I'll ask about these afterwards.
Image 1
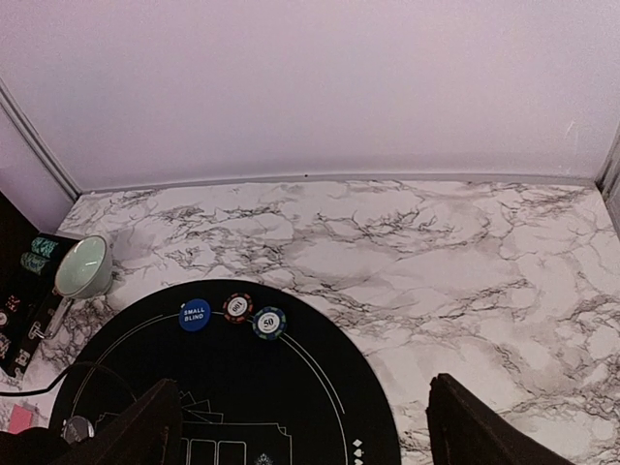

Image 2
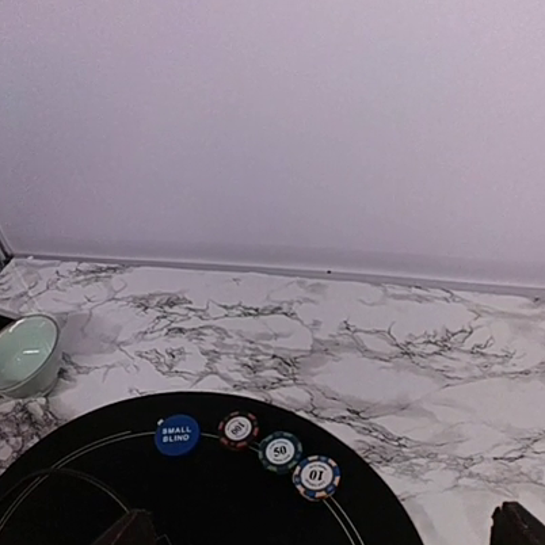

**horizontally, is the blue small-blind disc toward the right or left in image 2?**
left

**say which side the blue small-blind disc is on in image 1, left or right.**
left

